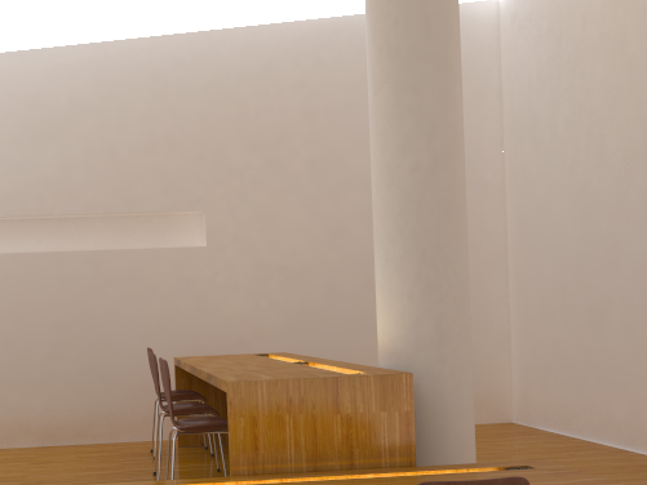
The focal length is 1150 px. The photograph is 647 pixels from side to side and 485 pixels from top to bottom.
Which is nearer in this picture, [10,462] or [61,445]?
[10,462]

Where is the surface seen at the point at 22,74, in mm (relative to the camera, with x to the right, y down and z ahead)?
(-2124, -1193, 8045)

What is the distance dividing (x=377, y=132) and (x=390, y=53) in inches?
13.8

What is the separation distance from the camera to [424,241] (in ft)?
17.0

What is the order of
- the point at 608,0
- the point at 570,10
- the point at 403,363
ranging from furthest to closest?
the point at 570,10
the point at 608,0
the point at 403,363

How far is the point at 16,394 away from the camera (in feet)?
25.9

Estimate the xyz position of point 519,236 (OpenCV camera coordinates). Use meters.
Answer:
(1.40, -0.03, 8.42)

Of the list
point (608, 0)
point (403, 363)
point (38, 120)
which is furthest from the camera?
point (38, 120)

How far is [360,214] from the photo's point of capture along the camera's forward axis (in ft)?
27.7

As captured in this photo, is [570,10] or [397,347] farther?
[570,10]

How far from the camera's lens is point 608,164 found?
23.0 feet

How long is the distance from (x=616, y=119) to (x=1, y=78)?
4.12 metres

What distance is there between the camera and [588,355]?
731 centimetres

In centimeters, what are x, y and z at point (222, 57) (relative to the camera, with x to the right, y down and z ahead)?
(-73, -133, 833)

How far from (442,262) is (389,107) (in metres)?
0.74

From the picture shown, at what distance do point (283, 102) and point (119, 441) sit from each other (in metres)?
2.72

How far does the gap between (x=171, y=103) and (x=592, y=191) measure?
2.98 metres

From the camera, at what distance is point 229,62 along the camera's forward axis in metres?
8.34

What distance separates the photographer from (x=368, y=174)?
8.49m

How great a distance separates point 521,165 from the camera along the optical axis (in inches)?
330

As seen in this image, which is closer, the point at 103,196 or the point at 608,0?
the point at 608,0

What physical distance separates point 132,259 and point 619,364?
337 centimetres

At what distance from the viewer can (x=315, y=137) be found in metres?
8.43
